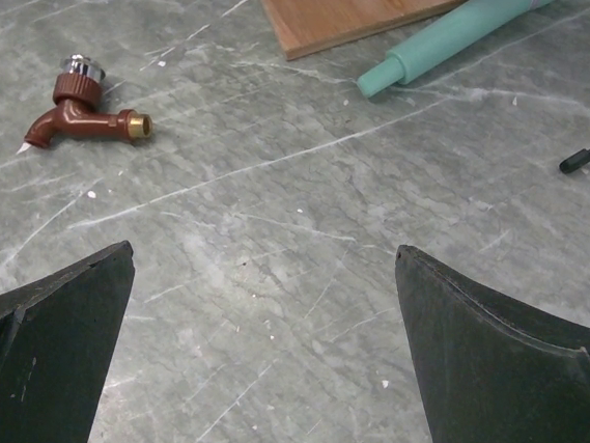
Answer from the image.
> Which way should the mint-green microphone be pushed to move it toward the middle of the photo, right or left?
Left.
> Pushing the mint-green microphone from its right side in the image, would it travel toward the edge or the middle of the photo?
The middle.
